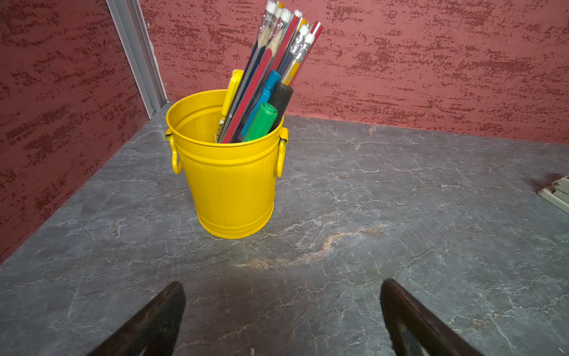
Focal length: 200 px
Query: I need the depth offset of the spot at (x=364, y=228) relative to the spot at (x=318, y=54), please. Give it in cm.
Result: -12.7
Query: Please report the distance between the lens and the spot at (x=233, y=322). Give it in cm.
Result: 16.3
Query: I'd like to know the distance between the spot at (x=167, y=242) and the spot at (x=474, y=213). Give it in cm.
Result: 38.5
